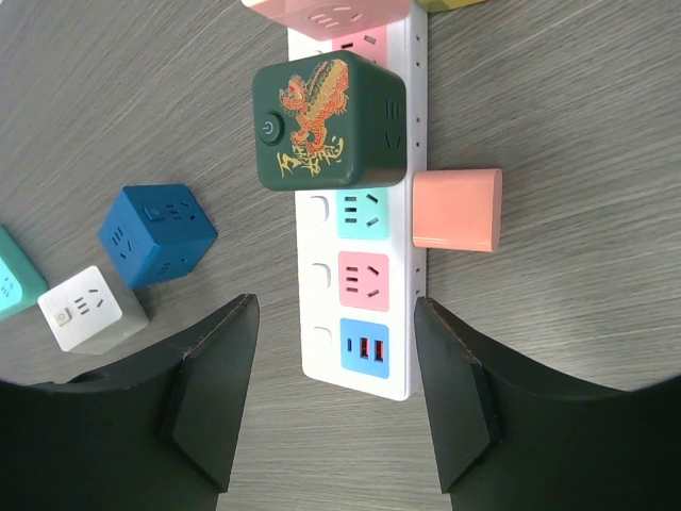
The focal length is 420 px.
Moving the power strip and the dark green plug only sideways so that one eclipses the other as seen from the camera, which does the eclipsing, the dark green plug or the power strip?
the dark green plug

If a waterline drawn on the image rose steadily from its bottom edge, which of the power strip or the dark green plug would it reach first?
the power strip

